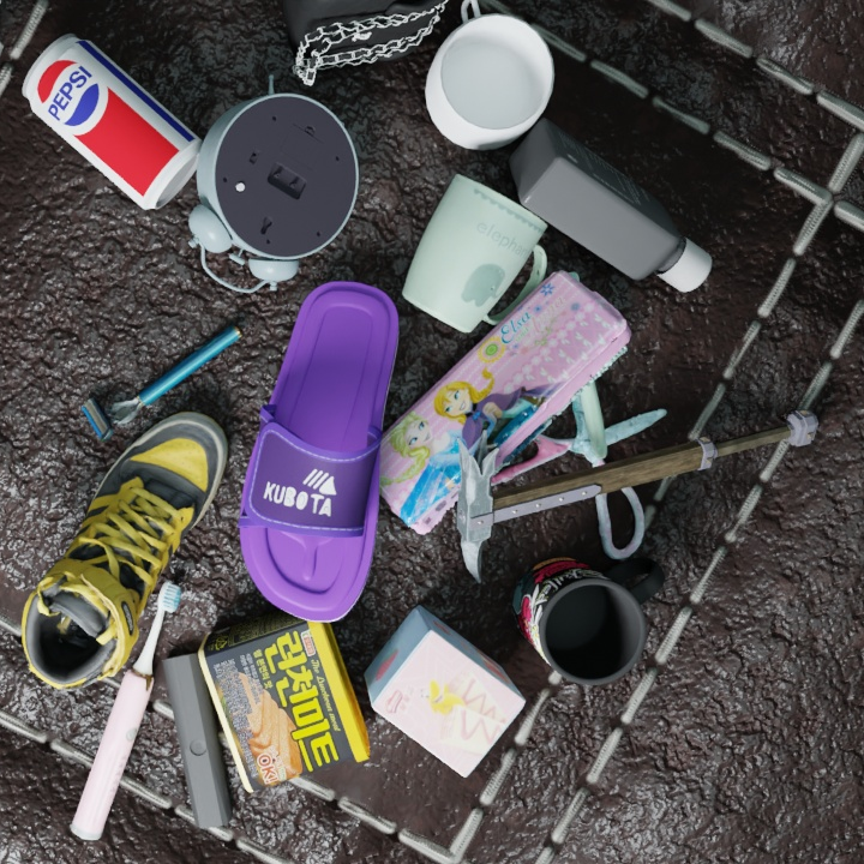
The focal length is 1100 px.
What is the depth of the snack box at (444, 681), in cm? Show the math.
Edge pixels: (382, 647), (499, 738)
Actual span parallel to the image plane ≈ 11.8 cm
Apparent span = √((499 − 382)² + (738 − 647)²) = 148 px
Depth = focal length × actual span / apparent span = 1100 × 11.8 / 148 = 87.7 cm
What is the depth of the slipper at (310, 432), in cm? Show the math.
Edge pixels: (336, 282), (297, 616)
Actual span parallel to the image plane ≈ 25.5 cm
Apparent span = √((336 − 297)² + (616 − 282)²) = 336 px
Depth = focal length × actual span / apparent span = 1100 × 25.5 / 336 = 83.5 cm
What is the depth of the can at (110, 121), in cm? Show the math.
Edge pixels: (39, 56), (185, 185)
Actual span parallel to the image plane ≈ 15.1 cm
Apparent span = √((185 − 39)² + (185 − 56)²) = 195 px
Depth = focal length × actual span / apparent span = 1100 × 15.1 / 195 = 85.2 cm
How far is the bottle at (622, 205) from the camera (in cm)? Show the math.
Edge pixels: (516, 149), (704, 281)
Actual span parallel to the image plane ≈ 17.9 cm
Apparent span = √((704 − 516)² + (281 − 149)²) = 230 px
Depth = focal length × actual span / apparent span = 1100 × 17.9 / 230 = 85.6 cm
